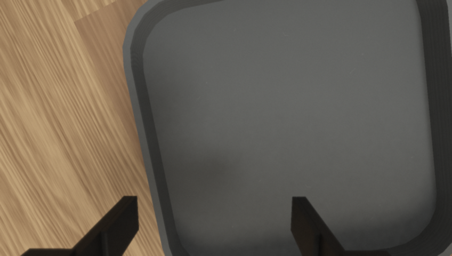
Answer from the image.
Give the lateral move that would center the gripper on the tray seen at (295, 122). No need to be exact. 8 centimeters to the right.
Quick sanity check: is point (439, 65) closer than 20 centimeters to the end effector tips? No.
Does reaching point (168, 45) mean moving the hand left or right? Left.
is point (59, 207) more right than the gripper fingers No.
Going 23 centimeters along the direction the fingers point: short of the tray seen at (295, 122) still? No.
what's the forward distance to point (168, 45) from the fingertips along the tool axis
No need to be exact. 15 centimeters.
